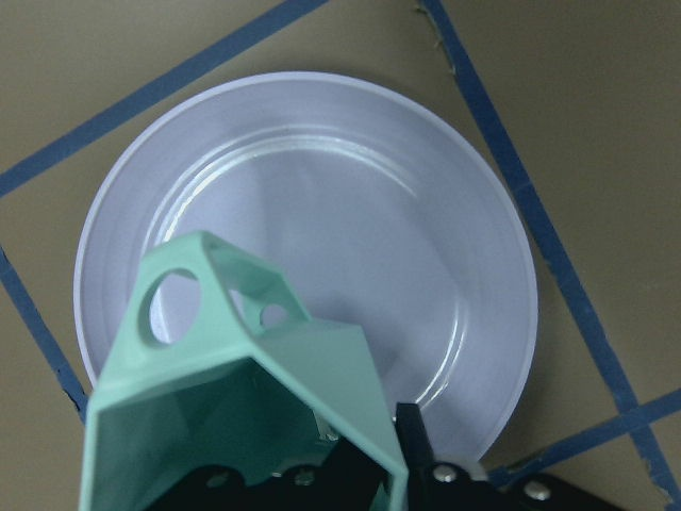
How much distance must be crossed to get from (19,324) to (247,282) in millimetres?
139

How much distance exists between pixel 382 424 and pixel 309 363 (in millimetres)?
26

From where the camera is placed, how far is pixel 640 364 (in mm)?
226

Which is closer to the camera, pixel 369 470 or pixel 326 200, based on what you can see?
pixel 369 470

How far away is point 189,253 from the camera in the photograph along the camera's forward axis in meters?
0.145

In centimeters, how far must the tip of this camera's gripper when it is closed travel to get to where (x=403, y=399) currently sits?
7.5

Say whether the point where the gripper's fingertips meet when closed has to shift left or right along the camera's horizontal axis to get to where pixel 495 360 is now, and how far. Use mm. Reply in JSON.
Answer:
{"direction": "right", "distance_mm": 54}

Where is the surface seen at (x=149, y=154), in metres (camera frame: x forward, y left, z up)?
(0.212, 0.083, 0.044)

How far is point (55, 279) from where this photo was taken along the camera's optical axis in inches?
9.65

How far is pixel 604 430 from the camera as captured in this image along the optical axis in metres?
0.232

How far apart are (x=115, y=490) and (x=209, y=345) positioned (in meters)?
0.043

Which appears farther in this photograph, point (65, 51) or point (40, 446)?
point (40, 446)

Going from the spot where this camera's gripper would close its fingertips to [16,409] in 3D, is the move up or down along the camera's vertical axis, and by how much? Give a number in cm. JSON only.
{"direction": "down", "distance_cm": 2.2}

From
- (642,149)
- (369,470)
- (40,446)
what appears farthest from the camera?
(40,446)

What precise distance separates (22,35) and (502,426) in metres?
0.281

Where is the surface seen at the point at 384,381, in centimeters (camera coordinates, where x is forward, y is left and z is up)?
(23.3, -1.9, -5.9)

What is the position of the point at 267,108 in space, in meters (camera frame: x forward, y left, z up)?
(0.212, 0.032, 0.064)

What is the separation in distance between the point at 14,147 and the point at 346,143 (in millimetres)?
162

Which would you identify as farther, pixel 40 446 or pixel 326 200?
pixel 40 446

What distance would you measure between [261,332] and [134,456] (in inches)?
1.78

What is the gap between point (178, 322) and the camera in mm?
237

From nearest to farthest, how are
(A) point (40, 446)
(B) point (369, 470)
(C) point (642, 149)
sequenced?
(B) point (369, 470) < (C) point (642, 149) < (A) point (40, 446)

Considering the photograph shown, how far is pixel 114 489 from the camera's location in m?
0.122

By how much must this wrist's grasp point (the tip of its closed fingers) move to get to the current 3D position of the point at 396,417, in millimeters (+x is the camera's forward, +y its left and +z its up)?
(-13, -3, 10)

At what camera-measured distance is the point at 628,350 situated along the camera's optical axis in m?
0.226

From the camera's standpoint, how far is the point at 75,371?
0.825 ft

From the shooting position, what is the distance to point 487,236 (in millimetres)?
210
